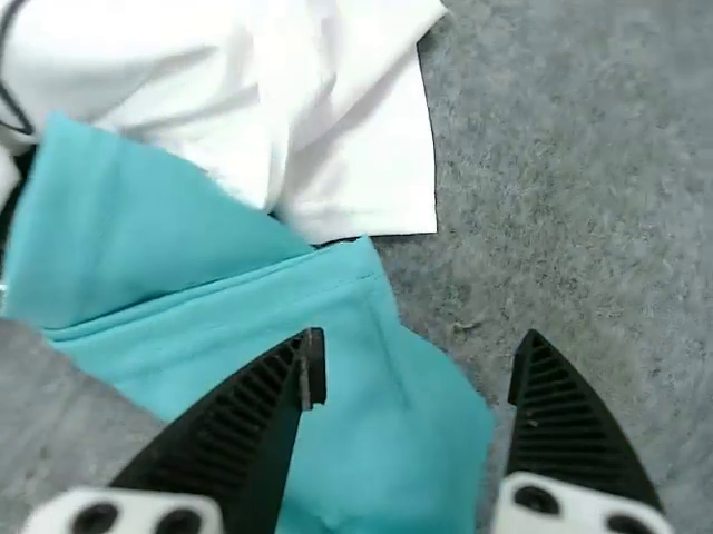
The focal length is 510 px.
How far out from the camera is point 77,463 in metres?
0.20

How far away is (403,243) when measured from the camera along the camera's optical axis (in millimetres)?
214

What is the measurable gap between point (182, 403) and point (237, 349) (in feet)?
0.09

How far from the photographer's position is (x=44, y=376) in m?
0.20

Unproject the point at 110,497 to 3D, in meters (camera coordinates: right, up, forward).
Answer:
(-0.034, -0.034, 0.074)

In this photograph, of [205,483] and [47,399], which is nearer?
[205,483]

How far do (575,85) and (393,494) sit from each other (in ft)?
0.62

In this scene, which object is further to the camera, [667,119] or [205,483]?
[667,119]

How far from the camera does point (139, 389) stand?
18.0 centimetres

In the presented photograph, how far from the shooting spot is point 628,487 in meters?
0.08

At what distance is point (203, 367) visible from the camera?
0.18m

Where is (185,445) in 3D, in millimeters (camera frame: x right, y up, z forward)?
(-27, -32, 88)

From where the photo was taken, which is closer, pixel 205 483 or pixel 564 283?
pixel 205 483

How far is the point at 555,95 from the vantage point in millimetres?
224

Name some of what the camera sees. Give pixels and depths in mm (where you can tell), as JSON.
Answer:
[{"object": "teal shirt", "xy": [168, 289]}, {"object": "white shirt", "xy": [324, 100], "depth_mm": 201}]

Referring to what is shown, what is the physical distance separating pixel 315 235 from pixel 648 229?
15.2 cm

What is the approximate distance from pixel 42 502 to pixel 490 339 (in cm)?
19.3

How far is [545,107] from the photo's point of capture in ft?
0.73
